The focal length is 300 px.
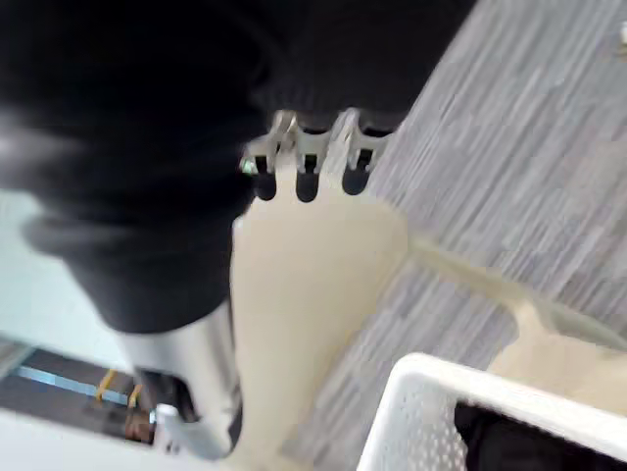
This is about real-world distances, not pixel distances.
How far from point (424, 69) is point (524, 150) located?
760 millimetres

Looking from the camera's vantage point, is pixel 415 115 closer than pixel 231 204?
No

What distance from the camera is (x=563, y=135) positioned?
24.71 inches

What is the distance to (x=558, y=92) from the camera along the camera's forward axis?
64.0 cm

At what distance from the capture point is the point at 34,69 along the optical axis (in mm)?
35

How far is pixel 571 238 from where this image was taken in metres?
0.600

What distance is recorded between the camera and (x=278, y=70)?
0.061 meters

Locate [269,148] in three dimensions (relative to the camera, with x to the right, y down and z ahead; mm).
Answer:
(-18, -49, 149)

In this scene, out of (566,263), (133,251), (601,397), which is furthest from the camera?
(566,263)

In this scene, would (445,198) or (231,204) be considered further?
(445,198)

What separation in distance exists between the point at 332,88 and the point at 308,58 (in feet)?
0.041

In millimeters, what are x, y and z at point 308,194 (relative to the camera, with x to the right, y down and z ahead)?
(2, -36, 210)

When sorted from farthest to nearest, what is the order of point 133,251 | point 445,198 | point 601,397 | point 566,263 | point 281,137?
point 445,198 > point 566,263 > point 601,397 > point 281,137 > point 133,251

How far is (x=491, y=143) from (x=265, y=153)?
2.411ft

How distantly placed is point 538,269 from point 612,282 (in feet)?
0.397

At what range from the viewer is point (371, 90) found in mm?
78

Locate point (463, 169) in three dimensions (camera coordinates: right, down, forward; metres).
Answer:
(0.382, -0.185, 0.715)

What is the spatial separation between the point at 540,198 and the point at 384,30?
2.491ft

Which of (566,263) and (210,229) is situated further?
(566,263)

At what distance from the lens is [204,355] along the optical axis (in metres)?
0.065

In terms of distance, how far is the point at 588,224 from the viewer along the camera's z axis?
1.936ft

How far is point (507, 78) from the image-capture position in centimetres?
68.9
